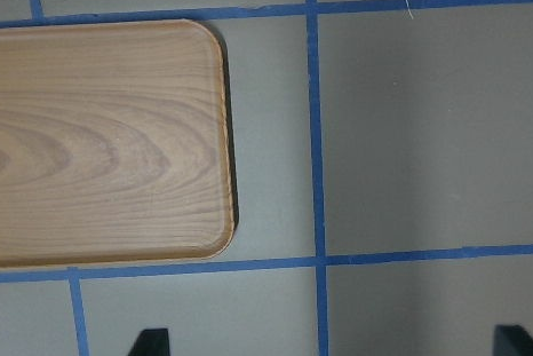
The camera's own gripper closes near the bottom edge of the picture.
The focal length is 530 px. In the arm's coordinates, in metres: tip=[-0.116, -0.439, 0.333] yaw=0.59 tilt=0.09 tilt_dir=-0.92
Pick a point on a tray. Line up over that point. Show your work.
Tray: pixel (73, 141)
Going straight down, the gripper lands at: (298, 140)
Gap right in the picture ≈ -0.207 m
Gap up in the picture ≈ 0.004 m
Picture right, in the arm's axes = (cos(yaw), sin(yaw)) = (cos(0.59), sin(0.59)) = (0.831, 0.556)
Picture up, in the arm's axes = (-sin(yaw), cos(yaw)) = (-0.556, 0.831)
Move = gap right × picture right + gap up × picture up = -0.207 × (0.831, 0.556) + 0.004 × (-0.556, 0.831) = (-0.174, -0.112) m
Target = tip + move = (-0.116, -0.439) + (-0.174, -0.112) = (-0.290, -0.551) m
Distance to move = √((-0.174)² + (-0.112)²) = 0.207 m
Lined up before the move (within 0.02 m)? 0.207 ≥ 0.02, so no
